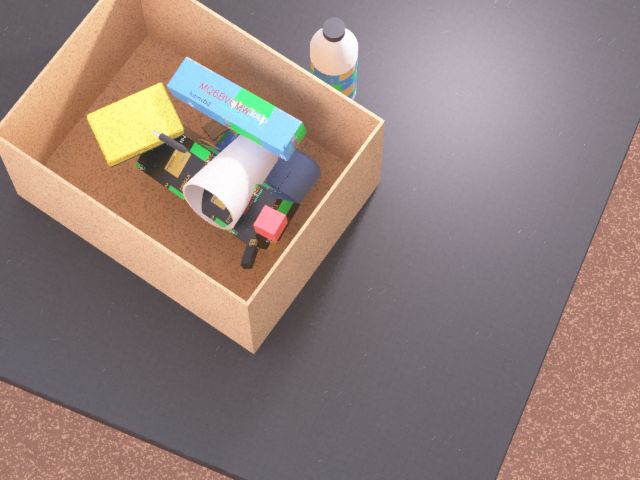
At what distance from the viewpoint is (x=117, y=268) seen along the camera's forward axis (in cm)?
253.8

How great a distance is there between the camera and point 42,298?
252.4 centimetres

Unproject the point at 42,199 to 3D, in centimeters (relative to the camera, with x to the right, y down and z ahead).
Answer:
(-37.2, -5.4, 250.3)

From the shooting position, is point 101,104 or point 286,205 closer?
point 286,205

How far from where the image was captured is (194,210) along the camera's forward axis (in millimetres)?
2451

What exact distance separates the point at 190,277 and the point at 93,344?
22.9 cm

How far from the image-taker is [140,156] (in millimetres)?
2500

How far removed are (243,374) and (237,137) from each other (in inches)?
12.46

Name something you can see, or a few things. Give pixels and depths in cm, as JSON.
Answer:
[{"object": "block", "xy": [214, 129], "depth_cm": 254.0}]

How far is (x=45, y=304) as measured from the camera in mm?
2521

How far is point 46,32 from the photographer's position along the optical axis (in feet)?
8.70

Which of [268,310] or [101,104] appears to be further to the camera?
[101,104]

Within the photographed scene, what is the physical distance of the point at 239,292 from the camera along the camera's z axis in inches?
99.33

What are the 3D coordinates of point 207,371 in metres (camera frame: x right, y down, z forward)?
(-0.150, 0.176, 2.490)

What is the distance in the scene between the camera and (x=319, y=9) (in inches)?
104.85

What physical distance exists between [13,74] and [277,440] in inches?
25.49

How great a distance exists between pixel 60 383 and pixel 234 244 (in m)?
0.30
